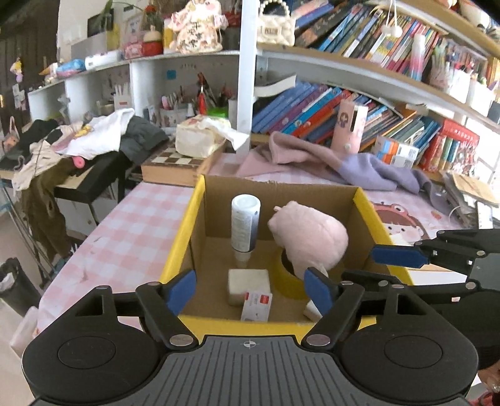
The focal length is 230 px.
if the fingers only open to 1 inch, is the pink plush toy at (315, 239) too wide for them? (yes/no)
yes
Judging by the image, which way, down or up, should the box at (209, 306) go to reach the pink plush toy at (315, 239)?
up
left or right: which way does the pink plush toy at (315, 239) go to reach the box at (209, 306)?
left
